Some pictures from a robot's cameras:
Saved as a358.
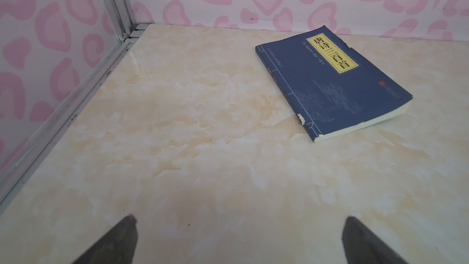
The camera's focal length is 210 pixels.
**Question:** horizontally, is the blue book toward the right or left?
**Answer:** right

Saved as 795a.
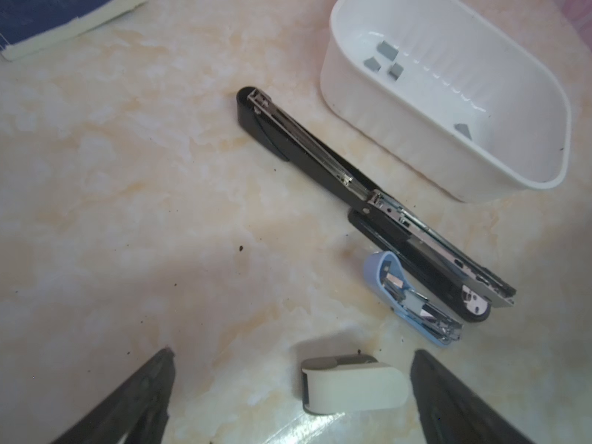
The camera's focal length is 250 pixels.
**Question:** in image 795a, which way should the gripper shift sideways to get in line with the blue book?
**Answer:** left

